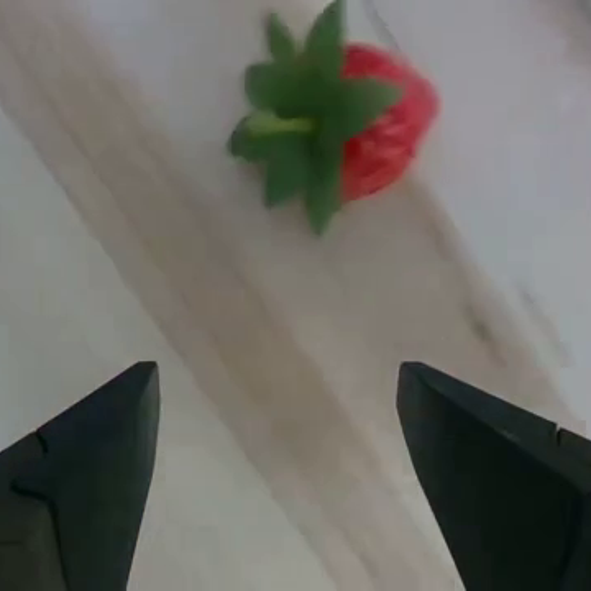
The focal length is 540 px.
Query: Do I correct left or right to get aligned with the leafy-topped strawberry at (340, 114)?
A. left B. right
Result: B.
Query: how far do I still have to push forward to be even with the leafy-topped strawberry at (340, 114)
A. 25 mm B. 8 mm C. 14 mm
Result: A.
